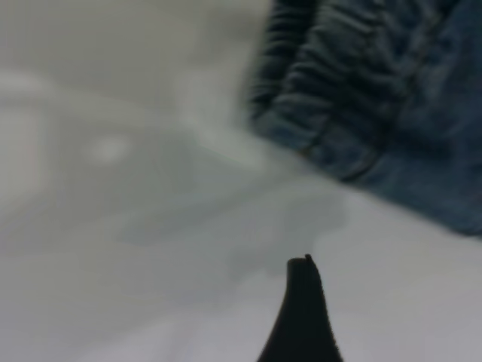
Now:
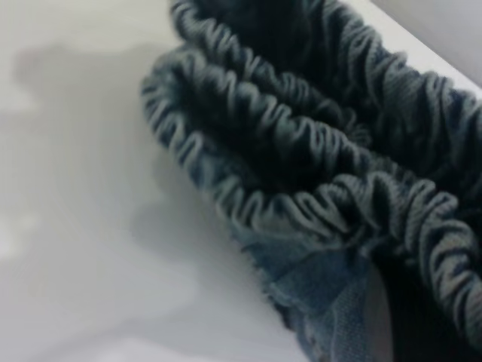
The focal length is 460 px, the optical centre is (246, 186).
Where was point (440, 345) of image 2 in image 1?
on the gripper
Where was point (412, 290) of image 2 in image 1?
on the gripper
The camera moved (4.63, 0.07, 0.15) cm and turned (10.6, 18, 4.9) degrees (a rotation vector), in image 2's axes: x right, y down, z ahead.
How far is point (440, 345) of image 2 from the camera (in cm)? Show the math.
Match in image 1: it moves with the camera, so can't triangulate
Depth ≈ 8.7 cm
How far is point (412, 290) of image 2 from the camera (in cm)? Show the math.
Match in image 1: it moves with the camera, so can't triangulate
Depth ≈ 10.8 cm
